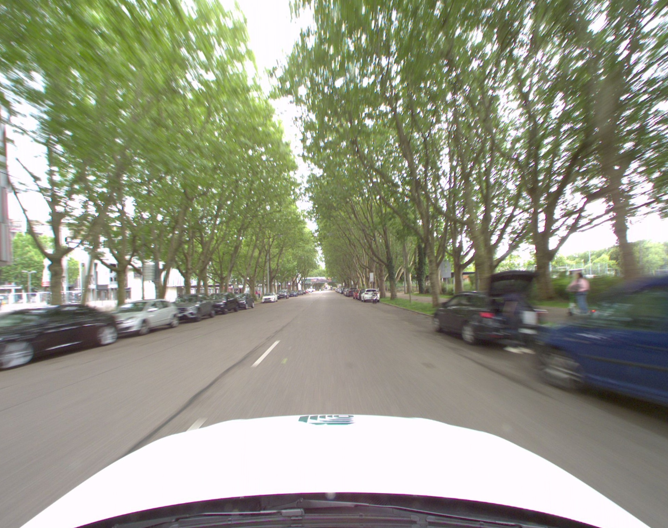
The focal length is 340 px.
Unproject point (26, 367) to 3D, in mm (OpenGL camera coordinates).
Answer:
(-7114, -2361, -7410)

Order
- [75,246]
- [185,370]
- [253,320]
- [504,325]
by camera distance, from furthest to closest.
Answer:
[75,246] → [253,320] → [504,325] → [185,370]

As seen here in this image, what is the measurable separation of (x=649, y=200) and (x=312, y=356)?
2603 cm

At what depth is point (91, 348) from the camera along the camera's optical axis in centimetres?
1023

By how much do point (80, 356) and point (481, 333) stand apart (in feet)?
34.3

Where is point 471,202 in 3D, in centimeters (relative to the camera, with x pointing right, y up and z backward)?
(619, 272, -1585)

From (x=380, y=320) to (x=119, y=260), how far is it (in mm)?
25491

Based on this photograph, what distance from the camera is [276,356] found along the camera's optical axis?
24.5 ft

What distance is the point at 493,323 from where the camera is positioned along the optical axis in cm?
839

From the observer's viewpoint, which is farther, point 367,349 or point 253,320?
point 253,320

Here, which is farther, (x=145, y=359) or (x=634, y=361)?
(x=145, y=359)

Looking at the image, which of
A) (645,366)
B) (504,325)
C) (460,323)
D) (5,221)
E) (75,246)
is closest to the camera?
(645,366)

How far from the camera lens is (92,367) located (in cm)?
706

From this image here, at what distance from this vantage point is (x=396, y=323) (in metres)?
14.4

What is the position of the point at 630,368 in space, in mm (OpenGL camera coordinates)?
(3570, -1260, -4168)

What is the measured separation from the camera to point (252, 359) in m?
7.14

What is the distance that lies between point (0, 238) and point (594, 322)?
3742 centimetres

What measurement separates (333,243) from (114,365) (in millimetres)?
56529

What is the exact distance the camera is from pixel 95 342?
1042 centimetres

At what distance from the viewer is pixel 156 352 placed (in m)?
8.66

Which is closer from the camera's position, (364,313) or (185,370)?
(185,370)

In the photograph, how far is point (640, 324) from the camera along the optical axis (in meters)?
4.19

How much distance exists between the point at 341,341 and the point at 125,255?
92.2 ft
